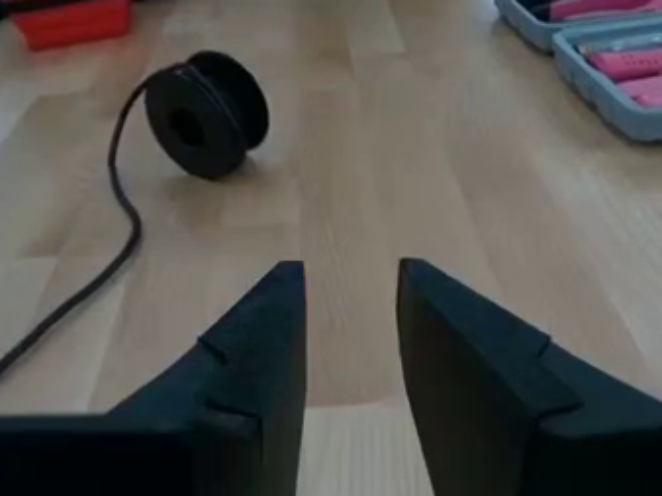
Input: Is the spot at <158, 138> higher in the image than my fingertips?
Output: Yes.
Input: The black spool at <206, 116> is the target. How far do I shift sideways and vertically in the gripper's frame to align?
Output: 59 millimetres to the left, 37 millimetres down.
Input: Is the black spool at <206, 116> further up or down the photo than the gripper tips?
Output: Up.
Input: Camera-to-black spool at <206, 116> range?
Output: 354 millimetres.
